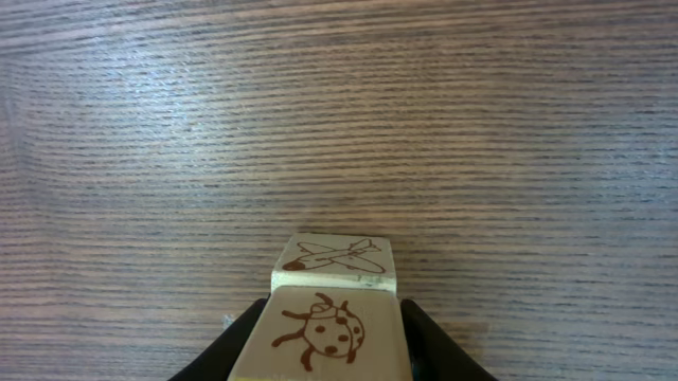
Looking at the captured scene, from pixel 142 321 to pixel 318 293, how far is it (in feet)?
0.273

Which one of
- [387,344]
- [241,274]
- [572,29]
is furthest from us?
[241,274]

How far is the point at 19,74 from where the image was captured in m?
0.111

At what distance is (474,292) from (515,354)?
1.07 inches

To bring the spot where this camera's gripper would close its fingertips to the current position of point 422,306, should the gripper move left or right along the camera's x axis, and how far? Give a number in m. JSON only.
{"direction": "right", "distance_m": 0.029}

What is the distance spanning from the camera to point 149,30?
0.104 meters

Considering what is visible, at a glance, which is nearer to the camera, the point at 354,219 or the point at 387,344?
the point at 387,344

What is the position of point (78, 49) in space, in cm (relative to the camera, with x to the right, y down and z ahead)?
(-8.1, -4.4, 10.7)

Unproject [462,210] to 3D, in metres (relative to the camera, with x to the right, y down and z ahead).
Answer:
(0.039, 0.006, 0.107)

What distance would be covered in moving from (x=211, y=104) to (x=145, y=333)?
0.088 metres

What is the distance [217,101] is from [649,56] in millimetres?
125

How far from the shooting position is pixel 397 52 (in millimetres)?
99

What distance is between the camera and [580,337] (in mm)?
112

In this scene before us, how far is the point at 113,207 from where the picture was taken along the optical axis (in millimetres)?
117

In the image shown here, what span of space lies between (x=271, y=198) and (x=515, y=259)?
80 mm

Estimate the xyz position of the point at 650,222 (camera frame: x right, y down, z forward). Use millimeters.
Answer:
(96, 10, 103)

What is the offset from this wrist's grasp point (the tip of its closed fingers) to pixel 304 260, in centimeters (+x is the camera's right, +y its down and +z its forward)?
(-0.8, -1.6, -0.4)

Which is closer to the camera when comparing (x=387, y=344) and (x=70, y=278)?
(x=387, y=344)

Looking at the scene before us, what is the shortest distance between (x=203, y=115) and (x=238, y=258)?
0.048 metres

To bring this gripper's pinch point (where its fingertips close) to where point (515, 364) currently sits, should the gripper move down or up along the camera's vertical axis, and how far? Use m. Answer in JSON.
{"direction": "down", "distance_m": 0.025}

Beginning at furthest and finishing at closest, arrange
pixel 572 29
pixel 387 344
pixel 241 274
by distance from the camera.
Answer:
pixel 241 274 > pixel 572 29 > pixel 387 344

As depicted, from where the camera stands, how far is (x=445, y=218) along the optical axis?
0.108m

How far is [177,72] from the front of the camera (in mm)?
106

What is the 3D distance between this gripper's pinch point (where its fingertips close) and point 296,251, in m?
0.021

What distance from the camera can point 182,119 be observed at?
4.28 inches

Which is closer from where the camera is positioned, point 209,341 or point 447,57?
point 447,57

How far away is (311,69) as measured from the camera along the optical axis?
10.3 cm
